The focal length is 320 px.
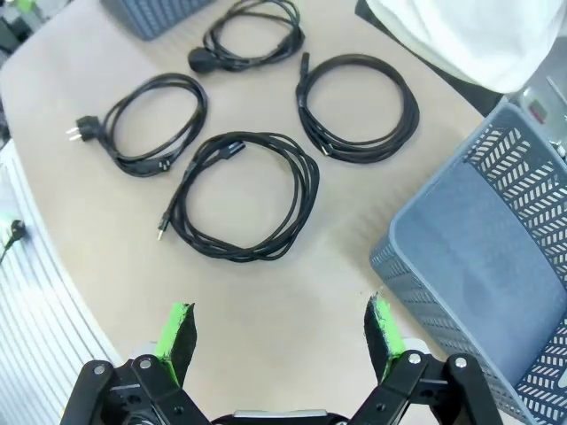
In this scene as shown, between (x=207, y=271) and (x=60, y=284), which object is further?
(x=60, y=284)

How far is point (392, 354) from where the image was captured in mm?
96

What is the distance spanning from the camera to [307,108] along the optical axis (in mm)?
409

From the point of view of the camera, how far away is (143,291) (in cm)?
36.0

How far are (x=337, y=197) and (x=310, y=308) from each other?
13.4 centimetres

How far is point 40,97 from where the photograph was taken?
17.74 inches

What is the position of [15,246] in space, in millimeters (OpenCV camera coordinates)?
(-596, 60, 535)

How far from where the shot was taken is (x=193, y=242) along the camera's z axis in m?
0.36

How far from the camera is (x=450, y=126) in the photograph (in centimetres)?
39.7

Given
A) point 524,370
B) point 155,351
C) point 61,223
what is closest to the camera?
point 155,351

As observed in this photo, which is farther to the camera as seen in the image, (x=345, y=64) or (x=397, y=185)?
(x=345, y=64)

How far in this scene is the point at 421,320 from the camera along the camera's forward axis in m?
0.32

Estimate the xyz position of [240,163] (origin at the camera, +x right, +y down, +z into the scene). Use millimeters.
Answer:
(-53, -70, 394)

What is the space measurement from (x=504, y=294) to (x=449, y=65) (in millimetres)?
334

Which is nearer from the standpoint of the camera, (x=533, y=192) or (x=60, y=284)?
(x=533, y=192)

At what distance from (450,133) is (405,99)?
79mm

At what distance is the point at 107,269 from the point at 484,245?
1.582ft

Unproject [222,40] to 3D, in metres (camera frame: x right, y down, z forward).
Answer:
(-0.095, -0.286, 0.450)

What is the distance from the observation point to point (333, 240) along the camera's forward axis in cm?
36.6

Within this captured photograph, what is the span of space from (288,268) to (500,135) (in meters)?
0.29

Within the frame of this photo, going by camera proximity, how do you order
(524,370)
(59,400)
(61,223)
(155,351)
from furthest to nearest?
(59,400) → (61,223) → (524,370) → (155,351)

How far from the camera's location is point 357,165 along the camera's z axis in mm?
387

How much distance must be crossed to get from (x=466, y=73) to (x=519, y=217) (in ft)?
0.73
